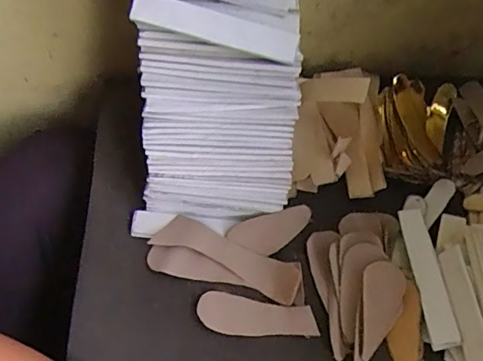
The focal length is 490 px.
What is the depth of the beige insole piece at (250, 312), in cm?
35.4
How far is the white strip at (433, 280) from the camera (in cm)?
37.1
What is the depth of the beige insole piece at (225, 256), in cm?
37.3
